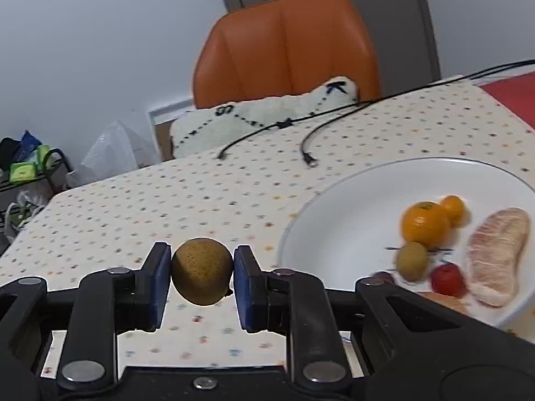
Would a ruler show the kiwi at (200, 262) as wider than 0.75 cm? yes
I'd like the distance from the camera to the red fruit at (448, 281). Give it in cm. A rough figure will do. 23 cm
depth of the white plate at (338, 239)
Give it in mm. 324 mm
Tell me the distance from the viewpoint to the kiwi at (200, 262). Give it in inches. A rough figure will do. 5 in
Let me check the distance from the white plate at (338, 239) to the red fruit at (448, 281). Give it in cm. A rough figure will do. 11 cm
